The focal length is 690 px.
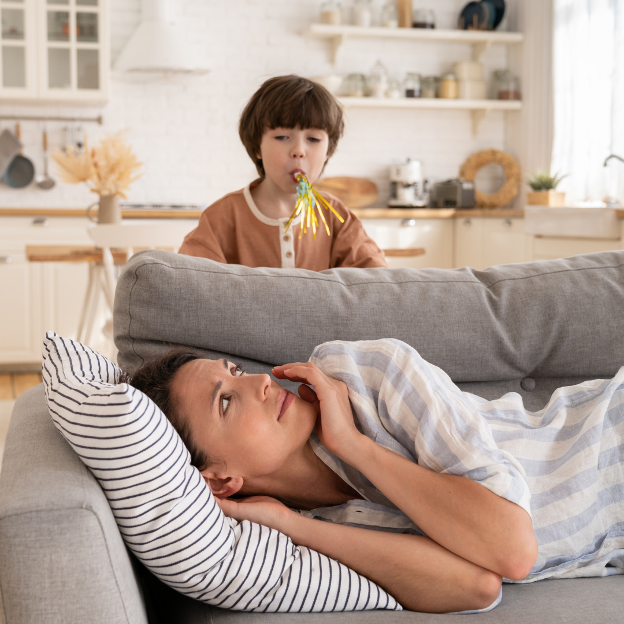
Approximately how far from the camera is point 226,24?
5121 mm

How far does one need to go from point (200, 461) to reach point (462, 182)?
445 centimetres

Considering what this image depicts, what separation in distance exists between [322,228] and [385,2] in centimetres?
392

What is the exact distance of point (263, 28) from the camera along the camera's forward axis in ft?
17.0

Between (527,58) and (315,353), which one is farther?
(527,58)

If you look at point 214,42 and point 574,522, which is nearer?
point 574,522

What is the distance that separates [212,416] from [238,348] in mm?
260

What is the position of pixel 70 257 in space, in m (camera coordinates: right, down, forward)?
(-0.96, -0.22, 2.74)

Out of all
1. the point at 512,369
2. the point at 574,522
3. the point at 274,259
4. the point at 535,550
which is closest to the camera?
the point at 535,550

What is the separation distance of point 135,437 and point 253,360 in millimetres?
481

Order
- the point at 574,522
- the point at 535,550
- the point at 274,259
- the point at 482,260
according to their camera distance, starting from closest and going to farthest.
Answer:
the point at 535,550
the point at 574,522
the point at 274,259
the point at 482,260

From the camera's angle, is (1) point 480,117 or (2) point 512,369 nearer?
(2) point 512,369

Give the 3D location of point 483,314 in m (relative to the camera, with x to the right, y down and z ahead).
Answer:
(0.35, 0.00, 1.39)

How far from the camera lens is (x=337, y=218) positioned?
211cm

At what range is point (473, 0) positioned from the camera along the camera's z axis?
5.37 m

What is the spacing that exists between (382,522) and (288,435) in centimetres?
20

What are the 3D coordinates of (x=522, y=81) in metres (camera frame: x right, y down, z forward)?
(1.63, -1.79, 5.33)

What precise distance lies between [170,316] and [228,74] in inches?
170

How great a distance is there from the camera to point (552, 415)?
1239 millimetres

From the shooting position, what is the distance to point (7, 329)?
4387 millimetres

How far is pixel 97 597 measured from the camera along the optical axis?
0.77 metres

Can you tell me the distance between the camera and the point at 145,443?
865 millimetres

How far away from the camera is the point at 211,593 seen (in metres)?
0.90
